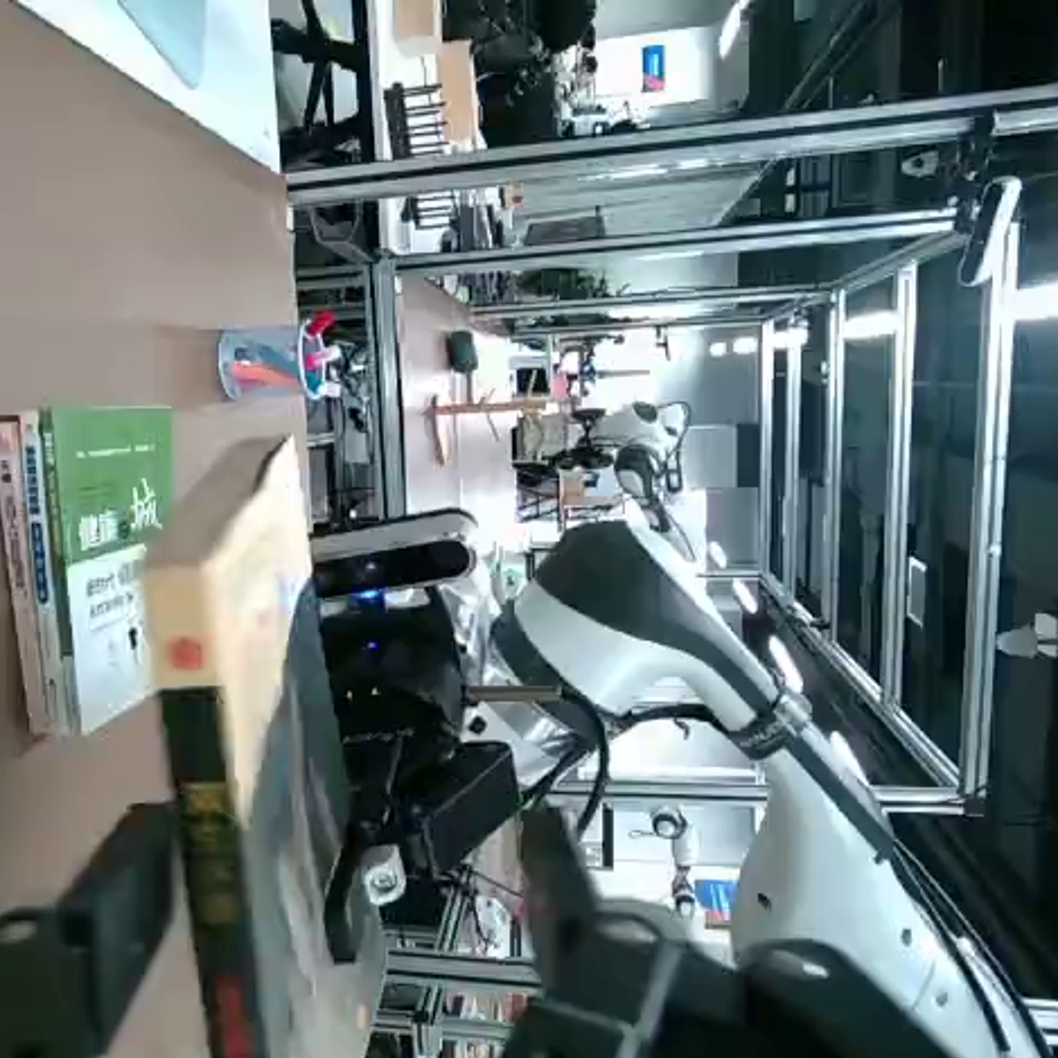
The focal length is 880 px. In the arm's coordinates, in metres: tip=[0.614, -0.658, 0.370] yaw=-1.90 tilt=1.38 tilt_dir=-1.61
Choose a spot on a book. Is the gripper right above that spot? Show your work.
Book: at (265, 747)
Going straight down, the gripper lands at: (293, 835)
Gap right in the image ≈ -0.018 m
Gap up in the image ≈ 0.017 m
Image right, in the arm's axes = (cos(yaw), sin(yaw)) = (cos(-1.90), sin(-1.90)) = (-0.323, -0.946)
Image up, in the arm's axes = (-sin(yaw), cos(yaw)) = (0.946, -0.323)
Move = gap right × image right + gap up × image up = -0.018 × (-0.323, -0.946) + 0.017 × (0.946, -0.323) = (0.022, 0.012) m
Goal = tip + move = (0.614, -0.658) + (0.022, 0.012) = (0.636, -0.646) m
Distance to move = √(0.022² + 0.012²) = 0.025 m
Lined up (within 0.02 m)? 0.025 ≥ 0.02, so no
